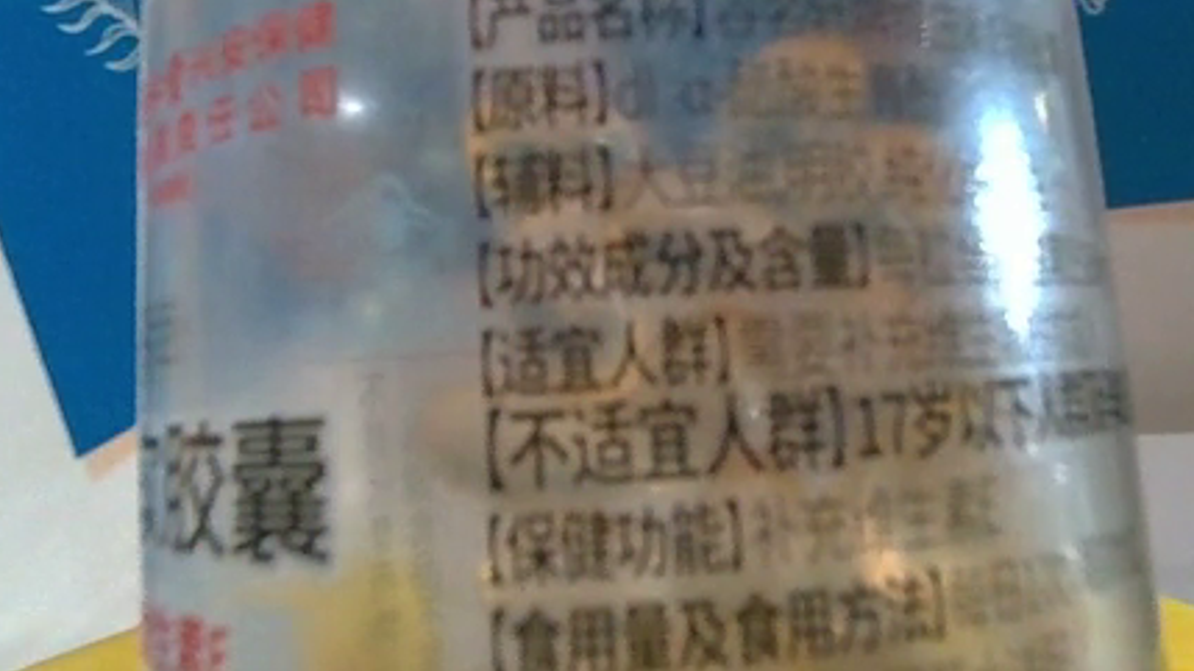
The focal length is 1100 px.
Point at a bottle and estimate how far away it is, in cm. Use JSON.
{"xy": [644, 499], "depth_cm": 4.6}
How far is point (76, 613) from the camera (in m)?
0.631
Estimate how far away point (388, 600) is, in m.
0.046
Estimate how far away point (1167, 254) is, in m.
0.675
